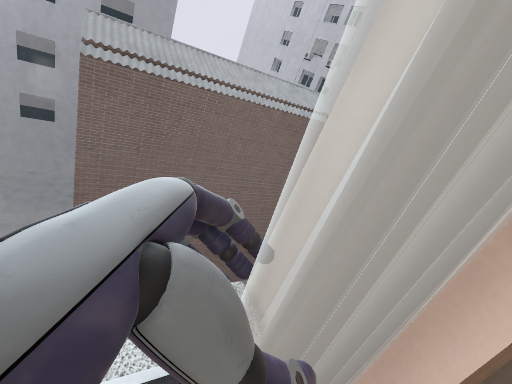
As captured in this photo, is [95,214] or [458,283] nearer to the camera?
[95,214]

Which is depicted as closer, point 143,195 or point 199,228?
point 143,195

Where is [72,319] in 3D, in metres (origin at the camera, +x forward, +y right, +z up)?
(0.051, -0.035, -0.025)

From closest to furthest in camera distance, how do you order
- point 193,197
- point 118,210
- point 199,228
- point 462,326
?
point 118,210 → point 193,197 → point 199,228 → point 462,326

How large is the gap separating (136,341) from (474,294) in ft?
1.120

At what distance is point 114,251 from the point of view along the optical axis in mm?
67

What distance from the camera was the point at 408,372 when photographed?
1.078 ft

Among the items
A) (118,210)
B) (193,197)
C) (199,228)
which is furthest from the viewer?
(199,228)

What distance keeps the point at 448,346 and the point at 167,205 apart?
350mm

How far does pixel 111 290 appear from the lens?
0.198 feet

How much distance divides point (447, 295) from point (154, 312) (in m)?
0.351

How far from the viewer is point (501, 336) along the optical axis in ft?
0.763

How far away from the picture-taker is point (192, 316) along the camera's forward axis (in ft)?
0.250

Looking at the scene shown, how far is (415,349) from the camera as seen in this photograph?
32.8 centimetres

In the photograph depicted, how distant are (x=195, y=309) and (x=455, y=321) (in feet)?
1.108

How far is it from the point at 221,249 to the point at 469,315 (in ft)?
0.914

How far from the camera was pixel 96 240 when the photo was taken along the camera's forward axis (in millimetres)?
65

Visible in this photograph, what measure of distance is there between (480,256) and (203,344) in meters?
0.326

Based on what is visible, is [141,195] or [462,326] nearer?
[141,195]

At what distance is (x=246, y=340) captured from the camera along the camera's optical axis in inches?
3.52

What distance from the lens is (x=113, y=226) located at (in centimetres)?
7.3

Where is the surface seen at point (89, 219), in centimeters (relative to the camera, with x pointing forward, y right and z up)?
(7.1, -4.5, -0.7)

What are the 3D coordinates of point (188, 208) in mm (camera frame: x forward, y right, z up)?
(112, -29, -7)
